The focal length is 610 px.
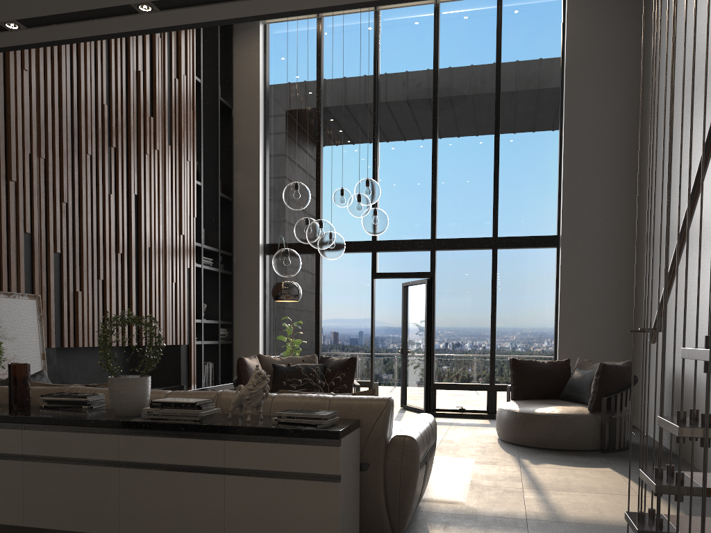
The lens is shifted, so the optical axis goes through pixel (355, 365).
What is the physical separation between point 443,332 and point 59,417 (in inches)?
249

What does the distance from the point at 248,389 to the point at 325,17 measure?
26.0 ft

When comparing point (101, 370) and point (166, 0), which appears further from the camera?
point (101, 370)

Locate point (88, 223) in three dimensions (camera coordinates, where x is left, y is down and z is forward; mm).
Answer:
(2519, -1343, 5735)

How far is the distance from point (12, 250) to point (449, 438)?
15.0 ft

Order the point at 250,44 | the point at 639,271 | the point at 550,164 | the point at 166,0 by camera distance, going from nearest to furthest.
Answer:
1. the point at 166,0
2. the point at 639,271
3. the point at 550,164
4. the point at 250,44

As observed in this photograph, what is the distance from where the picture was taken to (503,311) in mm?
8538

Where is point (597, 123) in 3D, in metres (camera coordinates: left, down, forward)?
(-3.14, -3.15, 7.89)

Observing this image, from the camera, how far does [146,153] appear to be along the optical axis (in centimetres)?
663

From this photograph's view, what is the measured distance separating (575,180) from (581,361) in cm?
254

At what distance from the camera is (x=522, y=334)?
849 cm

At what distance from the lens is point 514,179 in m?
8.42

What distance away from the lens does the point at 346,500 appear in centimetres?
291

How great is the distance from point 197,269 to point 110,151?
2.36m

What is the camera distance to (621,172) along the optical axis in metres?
7.85

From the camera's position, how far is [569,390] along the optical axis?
6.83m

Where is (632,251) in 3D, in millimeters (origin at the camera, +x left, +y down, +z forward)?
(-3588, -1473, 7861)

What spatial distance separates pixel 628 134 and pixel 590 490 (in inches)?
212

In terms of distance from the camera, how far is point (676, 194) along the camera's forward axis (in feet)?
20.1

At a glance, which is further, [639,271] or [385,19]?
[385,19]

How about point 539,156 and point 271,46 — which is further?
point 271,46

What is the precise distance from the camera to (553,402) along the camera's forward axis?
682cm

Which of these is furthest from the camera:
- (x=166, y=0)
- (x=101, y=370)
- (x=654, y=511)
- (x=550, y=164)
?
(x=550, y=164)
